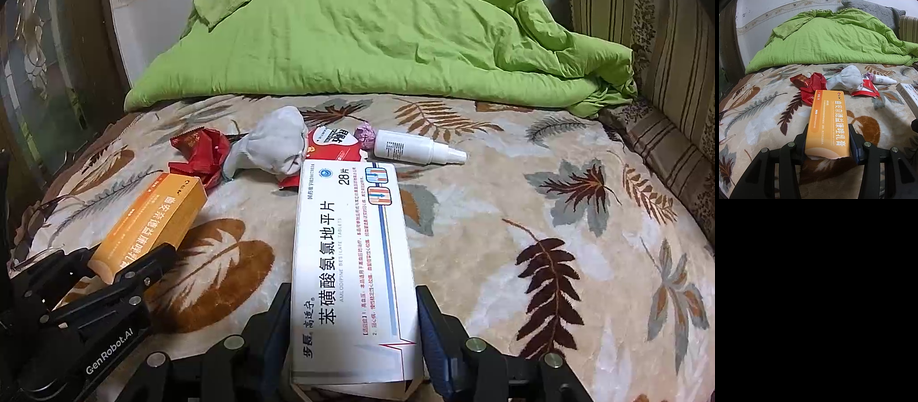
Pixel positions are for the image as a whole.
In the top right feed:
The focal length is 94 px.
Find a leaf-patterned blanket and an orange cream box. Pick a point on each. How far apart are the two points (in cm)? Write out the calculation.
Leaf-patterned blanket: pixel (761, 110), depth ≈ 19.5 cm
Orange cream box: pixel (828, 122), depth ≈ 10.3 cm
Gap across the image ≈ 17.4 cm
Depth gap = 19.5 − 10.3 = 9.2 cm
Straight-line distance = √(gap across the image² + depth gap²) = √(17.4² + 9.2²) = 19.7 cm
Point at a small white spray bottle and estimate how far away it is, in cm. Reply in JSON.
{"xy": [882, 79], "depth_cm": 26.1}
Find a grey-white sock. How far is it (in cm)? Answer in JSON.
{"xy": [847, 78], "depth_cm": 20.7}
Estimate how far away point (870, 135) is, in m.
0.140
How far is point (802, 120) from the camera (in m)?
0.174
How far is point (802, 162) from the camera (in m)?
0.066
